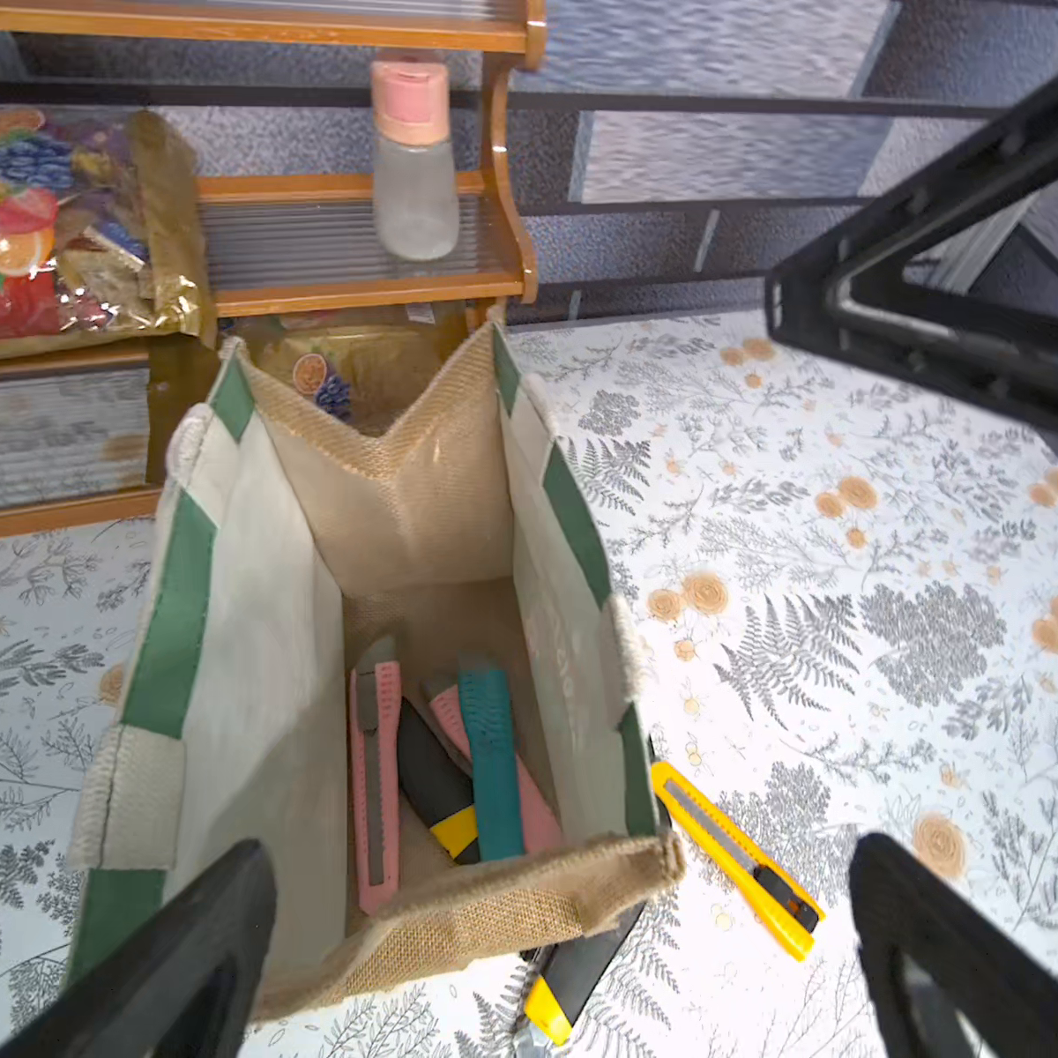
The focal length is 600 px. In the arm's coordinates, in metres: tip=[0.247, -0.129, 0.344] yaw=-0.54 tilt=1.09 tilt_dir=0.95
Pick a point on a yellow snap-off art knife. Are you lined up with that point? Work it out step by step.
Yellow snap-off art knife: pixel (778, 897)
Going straight down, the gripper lands at: (508, 910)
Error right in the image: about 0.194 m
Error up in the image: about 0.023 m
Image right, in the arm's axes = (cos(yaw), sin(yaw)) = (cos(-0.54), sin(-0.54)) = (0.858, -0.514)
Image up, in the arm's axes = (-sin(yaw), cos(yaw)) = (0.514, 0.858)
Move = error right * image right + error up * image up = 0.194 * (0.858, -0.514) + 0.023 * (0.514, 0.858) = (0.178, -0.080) m
Goal = tip + move = (0.247, -0.129) + (0.178, -0.080) = (0.425, -0.209) m
Distance to move = sqrt(0.178^2 + (-0.080)^2) = 0.195 m
Lined up (within 0.02 m)? 0.195 >= 0.02, so no
